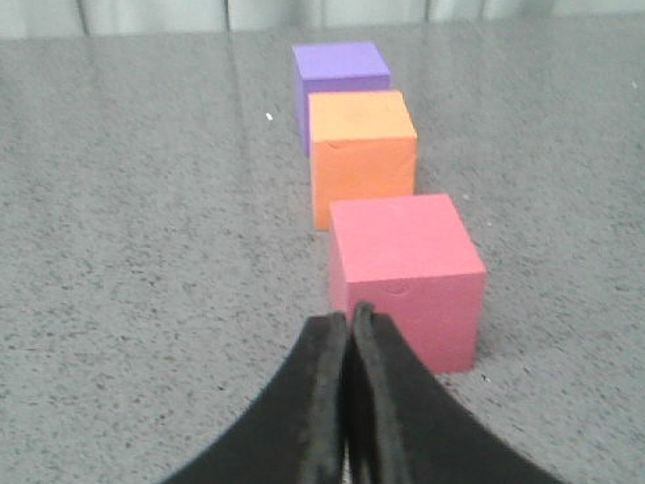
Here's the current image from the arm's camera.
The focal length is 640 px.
1. Is point x=279, y=7 farther from the camera than point x=3, y=295?
a) No
b) Yes
b)
2. Is point x=248, y=99 farther from the camera than point x=374, y=62?
a) Yes
b) No
a)
3. Is point x=195, y=350 farther from the camera than point x=257, y=34?
a) Yes
b) No
b)
4. If I drew a straight line from point x=248, y=99 to point x=374, y=62, how long would it be?
a) 9.1 cm
b) 13.6 cm
b)
5. How far from the camera would you say point x=257, y=207 is?
a) 21.9 cm
b) 41.2 cm
b)
